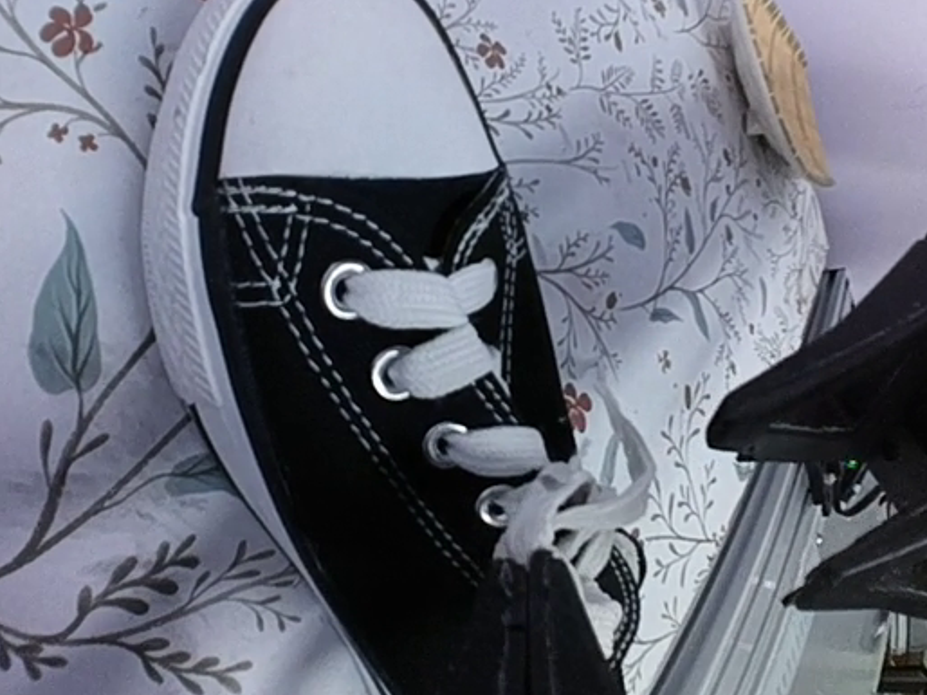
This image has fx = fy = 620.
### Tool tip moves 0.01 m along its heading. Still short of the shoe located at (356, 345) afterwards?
yep

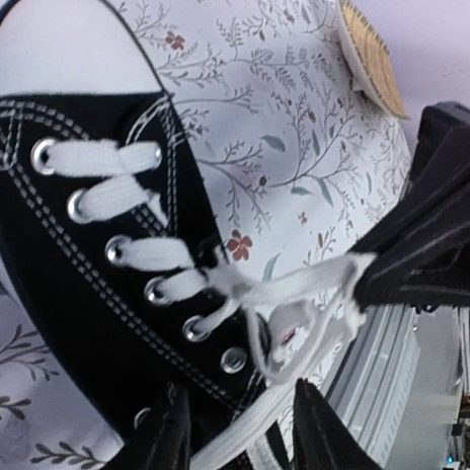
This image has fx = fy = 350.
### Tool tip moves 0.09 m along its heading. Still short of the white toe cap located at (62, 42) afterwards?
nope

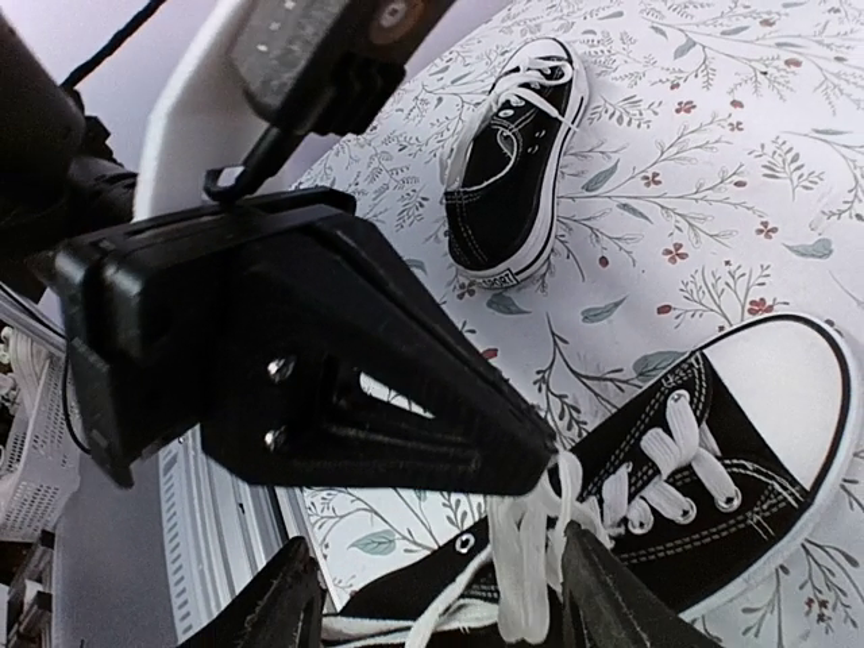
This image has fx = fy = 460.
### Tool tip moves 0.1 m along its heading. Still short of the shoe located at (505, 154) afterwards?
yep

